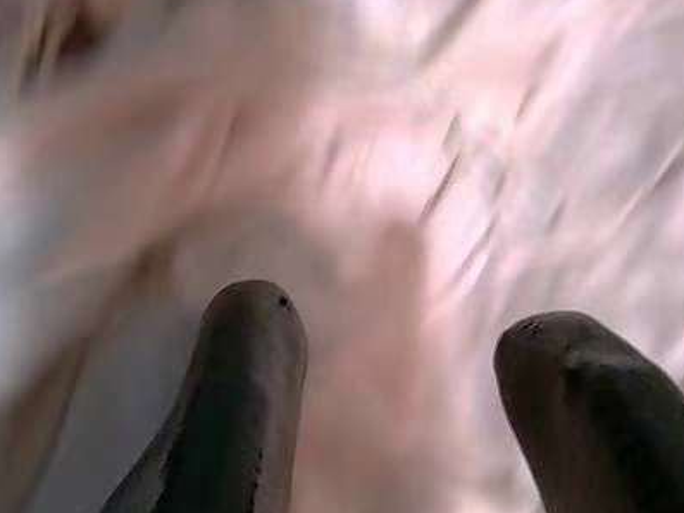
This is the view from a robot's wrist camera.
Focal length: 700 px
Of the pair point (628, 510) and point (521, 422), the one farther out is point (521, 422).
From the lens, point (30, 241) is about 10.5 centimeters away.
The depth of point (274, 314) is 8.2 centimeters.
